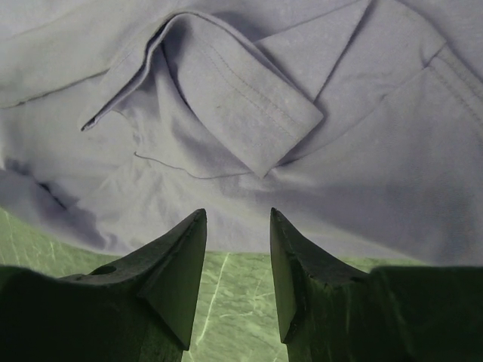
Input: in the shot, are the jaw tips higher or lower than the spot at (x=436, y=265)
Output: Higher
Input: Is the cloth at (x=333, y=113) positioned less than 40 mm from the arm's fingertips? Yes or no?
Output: No
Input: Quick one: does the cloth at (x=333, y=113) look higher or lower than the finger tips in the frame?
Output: Higher
